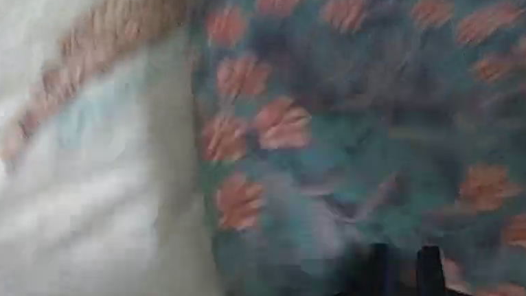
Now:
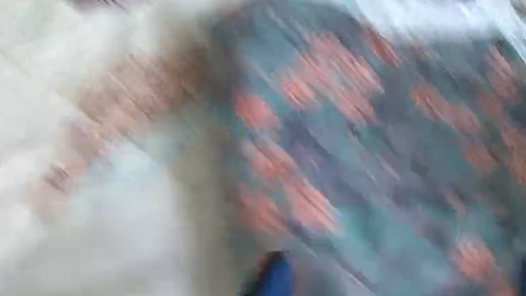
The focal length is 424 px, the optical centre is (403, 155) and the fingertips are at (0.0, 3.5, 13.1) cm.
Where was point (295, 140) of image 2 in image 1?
[272, 55]
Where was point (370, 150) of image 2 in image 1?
[360, 64]
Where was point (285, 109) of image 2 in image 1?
[262, 22]
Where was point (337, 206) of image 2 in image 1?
[317, 125]
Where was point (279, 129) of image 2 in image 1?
[255, 44]
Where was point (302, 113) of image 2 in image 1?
[282, 26]
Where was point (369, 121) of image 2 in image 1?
[361, 33]
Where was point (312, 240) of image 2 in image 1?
[284, 164]
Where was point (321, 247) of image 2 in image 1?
[294, 172]
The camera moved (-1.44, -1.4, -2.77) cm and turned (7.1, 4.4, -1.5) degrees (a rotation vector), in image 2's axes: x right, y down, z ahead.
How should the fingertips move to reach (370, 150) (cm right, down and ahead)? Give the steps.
Match in image 1: (360, 64)
Lens distortion: small
Corrected for the turn = (360, 64) rotated by (-7.1, -4.4, 1.5) degrees = (330, 116)
Shift in x = 330 − 370 = -40 px
Pixels from centre = 330 − 403 = -73 px
Depth = (focal length × move right − pixels from centre × move ahead) ÷ shift = (424 × (-1.44) − (-73) × (-2.77)) ÷ (-40) = (-610.56 − 202.21) ÷ (-40) = -812.77 ÷ (-40) = 20.3 cm
Right of the camera = (x − centre x) × depth ÷ focal length = (370 − 403) × 20.3 ÷ 424 = -1.6 cm
Down from the camera = (y − centre y) × depth ÷ focal length = (150 − 155) × 20.3 ÷ 424 = -0.2 cm
Offset = (right, down, depth) − fingertips = (-1.6, -0.2, 20.3) − (0.0, 3.5, 13.1) = (-1.6, -3.7, 7.2) cm
Would closing now pinch that exact spot? no
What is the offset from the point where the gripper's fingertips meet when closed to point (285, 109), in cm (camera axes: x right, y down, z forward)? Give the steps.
Match in image 1: (262, 22)
Lens distortion: too large to triangulate
Depth ≈ 19.5 cm
Right of the camera ≈ -5.6 cm
Down from the camera ≈ -2.2 cm
Offset = (right, down, depth) − fingertips = (-5.6, -2.2, 19.5) − (0.0, 3.5, 13.1) = (-5.6, -5.7, 6.4) cm
Would closing now pinch that exact spot? no
